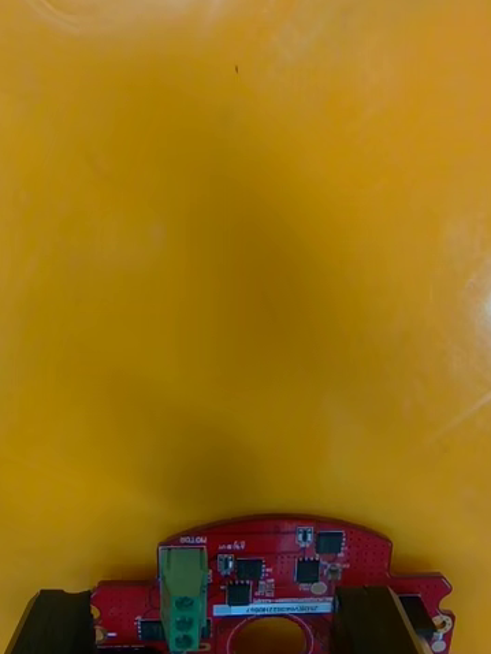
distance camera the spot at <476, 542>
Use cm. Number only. 12.8
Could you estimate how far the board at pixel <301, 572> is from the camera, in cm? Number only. 12.1
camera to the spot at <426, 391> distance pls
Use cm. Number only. 10.9
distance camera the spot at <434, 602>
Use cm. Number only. 12.9
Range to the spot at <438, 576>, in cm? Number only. 12.7
